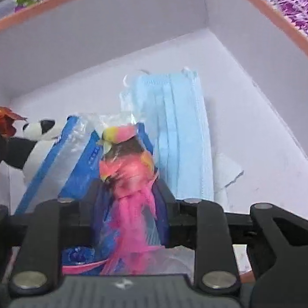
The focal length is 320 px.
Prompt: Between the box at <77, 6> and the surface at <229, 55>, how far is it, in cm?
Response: 19.8cm

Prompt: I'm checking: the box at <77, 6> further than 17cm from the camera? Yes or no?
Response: yes

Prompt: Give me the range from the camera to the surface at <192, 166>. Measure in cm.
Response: 28.3cm

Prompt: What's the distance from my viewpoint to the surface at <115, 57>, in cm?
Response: 42.1cm

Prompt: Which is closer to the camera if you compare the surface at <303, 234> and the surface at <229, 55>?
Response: the surface at <303, 234>

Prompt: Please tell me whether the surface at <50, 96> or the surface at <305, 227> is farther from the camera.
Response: the surface at <50, 96>

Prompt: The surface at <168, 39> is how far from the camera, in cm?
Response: 42.2cm

